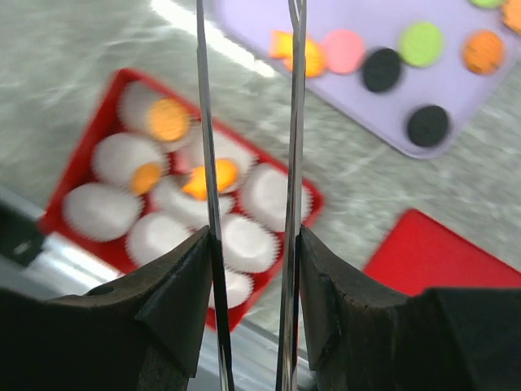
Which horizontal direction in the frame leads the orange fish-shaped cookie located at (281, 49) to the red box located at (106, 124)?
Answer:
left
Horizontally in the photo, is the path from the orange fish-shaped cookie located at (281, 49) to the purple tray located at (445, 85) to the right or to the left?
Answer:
right
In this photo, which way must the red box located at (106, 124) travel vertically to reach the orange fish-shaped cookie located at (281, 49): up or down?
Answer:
up
